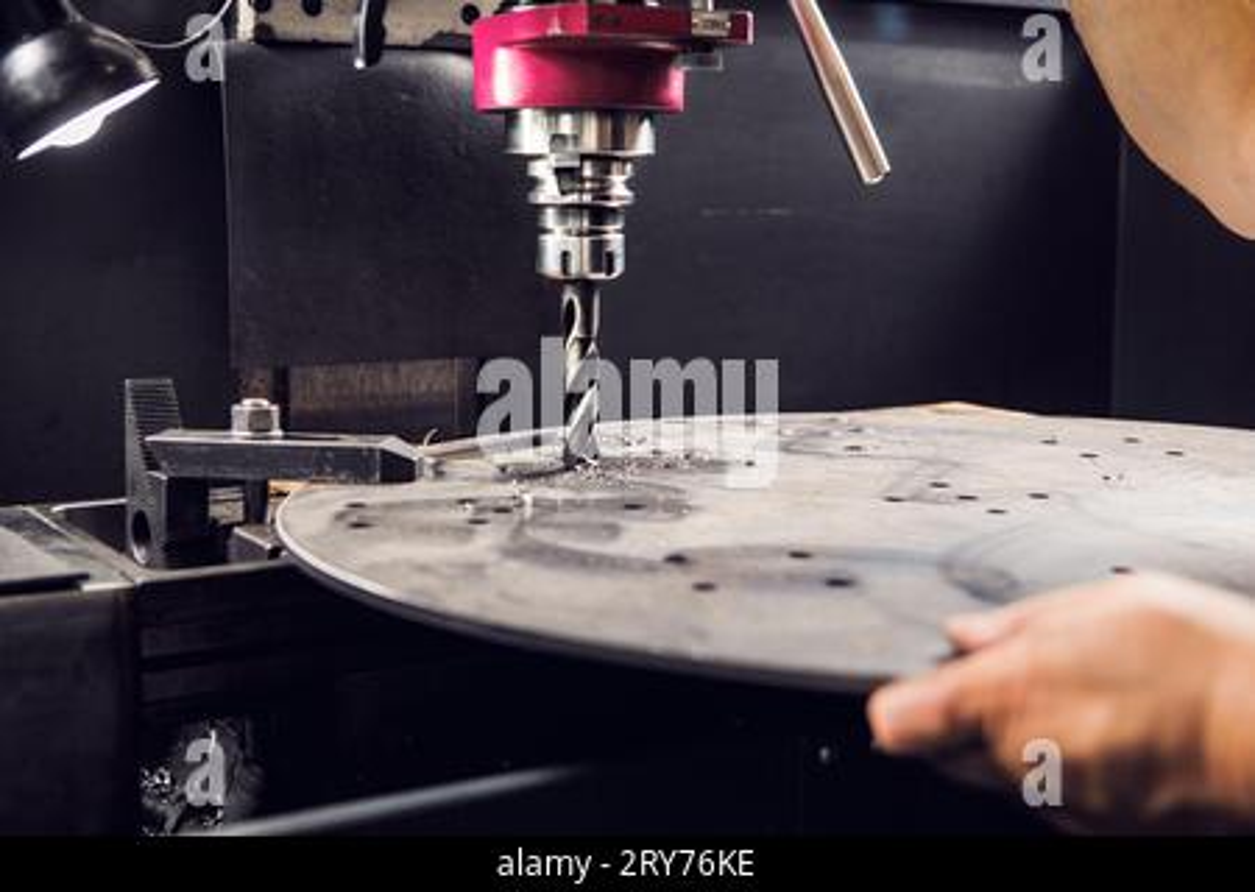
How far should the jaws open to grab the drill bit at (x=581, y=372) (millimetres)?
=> 17 mm
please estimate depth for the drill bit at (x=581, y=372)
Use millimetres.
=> 1269 mm
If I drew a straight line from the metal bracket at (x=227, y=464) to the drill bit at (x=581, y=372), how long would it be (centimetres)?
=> 20.9 cm
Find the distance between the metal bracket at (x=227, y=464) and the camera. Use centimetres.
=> 117.5 cm
